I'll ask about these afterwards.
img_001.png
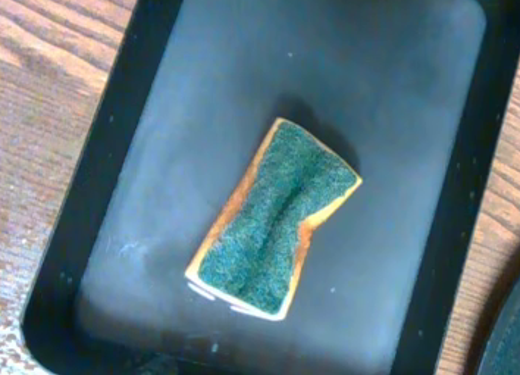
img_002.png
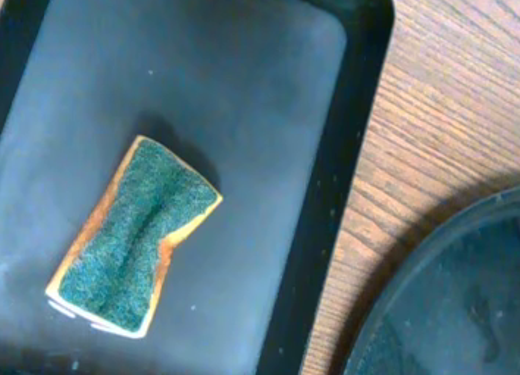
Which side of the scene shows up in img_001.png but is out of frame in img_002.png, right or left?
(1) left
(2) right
1
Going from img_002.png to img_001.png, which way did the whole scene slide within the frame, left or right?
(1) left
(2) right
2
